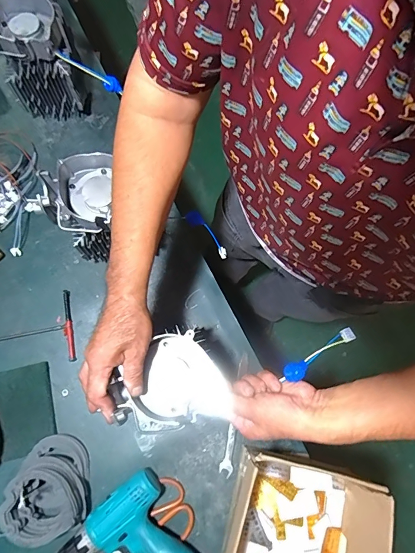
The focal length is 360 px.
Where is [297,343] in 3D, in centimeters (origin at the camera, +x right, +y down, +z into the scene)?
(34.1, 25.2, 139.0)

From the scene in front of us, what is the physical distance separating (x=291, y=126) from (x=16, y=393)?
0.626m

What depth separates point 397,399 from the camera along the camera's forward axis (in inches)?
15.30

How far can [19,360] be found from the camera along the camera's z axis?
25.64 inches

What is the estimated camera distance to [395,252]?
0.299 m

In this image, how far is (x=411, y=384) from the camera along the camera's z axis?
0.389 m

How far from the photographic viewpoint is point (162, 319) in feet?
2.284

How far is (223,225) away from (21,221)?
1.314 feet

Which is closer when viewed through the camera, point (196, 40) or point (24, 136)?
point (196, 40)

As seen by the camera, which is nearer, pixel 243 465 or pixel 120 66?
pixel 243 465

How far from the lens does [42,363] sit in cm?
65.1

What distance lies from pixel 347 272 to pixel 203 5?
0.270m

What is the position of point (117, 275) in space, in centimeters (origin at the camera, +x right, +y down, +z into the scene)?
(-10.5, -0.2, 42.3)

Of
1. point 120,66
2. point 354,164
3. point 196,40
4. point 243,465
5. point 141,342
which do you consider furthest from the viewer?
point 120,66

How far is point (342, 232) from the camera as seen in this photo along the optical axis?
32.2 cm

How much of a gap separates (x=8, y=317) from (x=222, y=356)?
404mm

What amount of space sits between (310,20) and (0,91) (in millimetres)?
811

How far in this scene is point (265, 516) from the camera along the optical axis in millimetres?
606

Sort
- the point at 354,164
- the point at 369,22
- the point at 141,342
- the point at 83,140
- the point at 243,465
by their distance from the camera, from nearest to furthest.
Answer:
the point at 369,22 < the point at 354,164 < the point at 141,342 < the point at 243,465 < the point at 83,140

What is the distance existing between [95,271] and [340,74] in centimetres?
59.2

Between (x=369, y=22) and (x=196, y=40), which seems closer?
(x=369, y=22)

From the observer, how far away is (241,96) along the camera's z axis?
29.3 cm

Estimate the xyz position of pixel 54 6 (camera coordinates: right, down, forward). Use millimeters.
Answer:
(-256, -451, 583)
